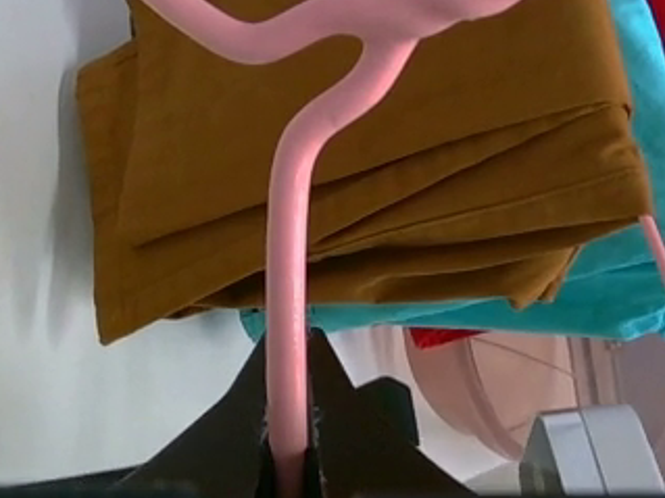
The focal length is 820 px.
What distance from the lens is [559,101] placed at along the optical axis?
0.30 m

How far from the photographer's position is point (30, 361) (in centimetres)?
42.9

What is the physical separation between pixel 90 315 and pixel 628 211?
0.30 metres

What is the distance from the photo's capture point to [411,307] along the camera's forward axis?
0.43 m

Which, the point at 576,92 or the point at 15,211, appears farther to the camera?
the point at 15,211

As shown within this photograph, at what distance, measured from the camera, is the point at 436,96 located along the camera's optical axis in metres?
0.33

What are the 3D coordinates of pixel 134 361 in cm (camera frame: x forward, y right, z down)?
(47.8, -11.7, 6.7)

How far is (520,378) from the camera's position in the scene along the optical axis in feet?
2.59

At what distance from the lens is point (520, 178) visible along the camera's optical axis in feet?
1.01

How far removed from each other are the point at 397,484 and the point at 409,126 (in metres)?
0.26

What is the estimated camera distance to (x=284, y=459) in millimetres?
91

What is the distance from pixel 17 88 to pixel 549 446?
1.262 feet

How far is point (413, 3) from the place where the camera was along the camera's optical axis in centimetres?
10.3

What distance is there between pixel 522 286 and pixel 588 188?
0.05 metres

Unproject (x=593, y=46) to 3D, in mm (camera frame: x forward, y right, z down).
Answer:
(300, 95, -74)

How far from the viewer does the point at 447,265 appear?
33.7 centimetres

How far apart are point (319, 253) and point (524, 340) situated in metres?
0.50

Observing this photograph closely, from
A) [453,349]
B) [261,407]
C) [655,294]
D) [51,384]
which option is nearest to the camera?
[261,407]

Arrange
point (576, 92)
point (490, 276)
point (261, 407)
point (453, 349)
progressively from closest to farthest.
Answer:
point (261, 407)
point (576, 92)
point (490, 276)
point (453, 349)

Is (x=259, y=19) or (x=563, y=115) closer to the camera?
(x=563, y=115)

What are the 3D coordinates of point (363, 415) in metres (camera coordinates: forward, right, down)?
(0.101, 0.004, 0.021)

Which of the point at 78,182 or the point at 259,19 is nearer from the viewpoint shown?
the point at 259,19

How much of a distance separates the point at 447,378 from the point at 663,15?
29.5cm
